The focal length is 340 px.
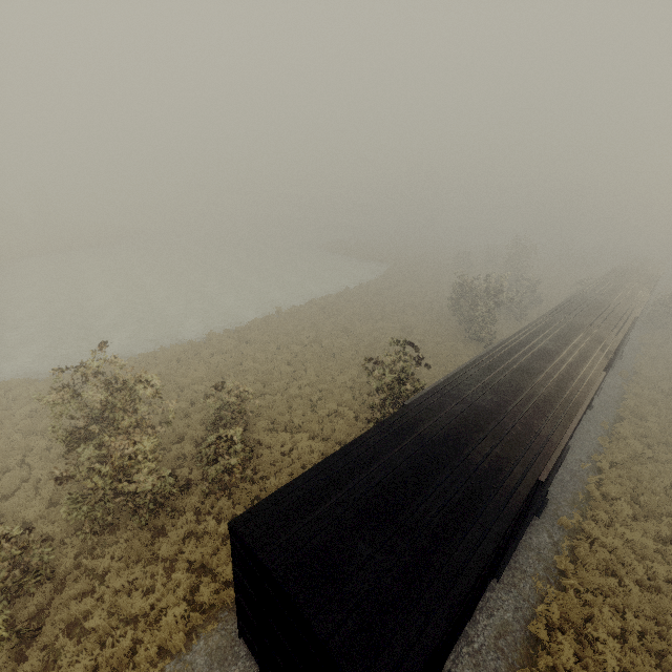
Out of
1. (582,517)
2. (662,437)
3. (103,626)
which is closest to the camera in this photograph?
(103,626)

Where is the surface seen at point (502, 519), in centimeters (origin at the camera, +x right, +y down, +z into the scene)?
(314, 346, 634)

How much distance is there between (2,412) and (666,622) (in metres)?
25.8

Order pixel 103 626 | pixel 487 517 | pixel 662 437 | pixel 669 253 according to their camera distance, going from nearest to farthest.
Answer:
pixel 487 517, pixel 103 626, pixel 662 437, pixel 669 253

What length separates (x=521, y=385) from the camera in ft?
34.4

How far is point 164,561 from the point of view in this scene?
34.3ft

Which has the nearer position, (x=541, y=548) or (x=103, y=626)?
(x=103, y=626)

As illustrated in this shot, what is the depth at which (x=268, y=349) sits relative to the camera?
77.0 feet

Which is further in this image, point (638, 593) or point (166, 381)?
point (166, 381)

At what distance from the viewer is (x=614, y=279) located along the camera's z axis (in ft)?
87.6

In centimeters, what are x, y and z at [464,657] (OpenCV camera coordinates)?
(320, 801, 837)

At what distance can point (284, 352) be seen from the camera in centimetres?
2261

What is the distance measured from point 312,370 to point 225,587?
12.4m

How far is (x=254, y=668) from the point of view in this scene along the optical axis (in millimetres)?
7797

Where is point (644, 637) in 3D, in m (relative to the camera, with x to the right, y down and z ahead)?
(8.71, 8.54, 9.50)

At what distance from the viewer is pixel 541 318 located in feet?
56.4

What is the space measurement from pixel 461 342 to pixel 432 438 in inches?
786

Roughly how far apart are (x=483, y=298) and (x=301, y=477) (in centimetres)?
2392

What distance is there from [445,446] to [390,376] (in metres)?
5.65

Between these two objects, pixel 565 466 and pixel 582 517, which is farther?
pixel 565 466
